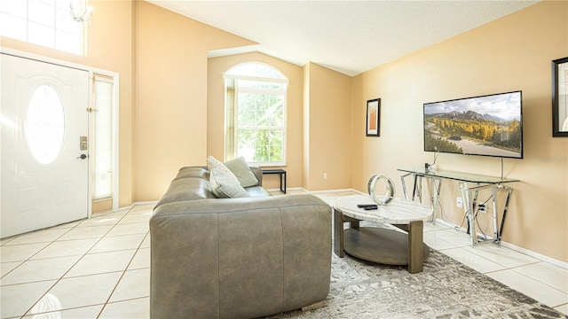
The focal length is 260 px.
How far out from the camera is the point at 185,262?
52.8 inches

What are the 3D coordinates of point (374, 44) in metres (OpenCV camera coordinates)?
(1.40, -1.77, 3.97)

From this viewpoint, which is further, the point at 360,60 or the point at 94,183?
the point at 360,60

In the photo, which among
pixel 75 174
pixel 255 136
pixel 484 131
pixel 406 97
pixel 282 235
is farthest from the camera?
pixel 255 136

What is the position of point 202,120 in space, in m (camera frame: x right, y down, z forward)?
(-1.46, -0.71, 4.65)

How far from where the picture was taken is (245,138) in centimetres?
541

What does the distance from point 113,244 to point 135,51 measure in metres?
3.07

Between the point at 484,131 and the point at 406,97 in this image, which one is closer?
the point at 484,131

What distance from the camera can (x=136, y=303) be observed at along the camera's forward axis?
69.7 inches

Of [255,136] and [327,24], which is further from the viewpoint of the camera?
[255,136]

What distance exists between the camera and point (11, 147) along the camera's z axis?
2.89 meters

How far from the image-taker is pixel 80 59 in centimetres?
347

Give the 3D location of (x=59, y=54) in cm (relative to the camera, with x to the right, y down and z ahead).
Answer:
(-284, -133, 328)

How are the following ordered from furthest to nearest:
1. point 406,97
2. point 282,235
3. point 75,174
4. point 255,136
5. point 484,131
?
1. point 255,136
2. point 406,97
3. point 75,174
4. point 484,131
5. point 282,235

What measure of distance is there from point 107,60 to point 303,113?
11.8 feet

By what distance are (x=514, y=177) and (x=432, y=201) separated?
1073 mm

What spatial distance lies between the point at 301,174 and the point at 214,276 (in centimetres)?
449

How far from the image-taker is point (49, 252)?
2.54 m

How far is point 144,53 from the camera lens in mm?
4242

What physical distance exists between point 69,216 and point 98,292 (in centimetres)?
216

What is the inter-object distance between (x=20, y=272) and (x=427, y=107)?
470 cm

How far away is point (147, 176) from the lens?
14.4 feet

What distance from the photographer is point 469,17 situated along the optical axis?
2.89m
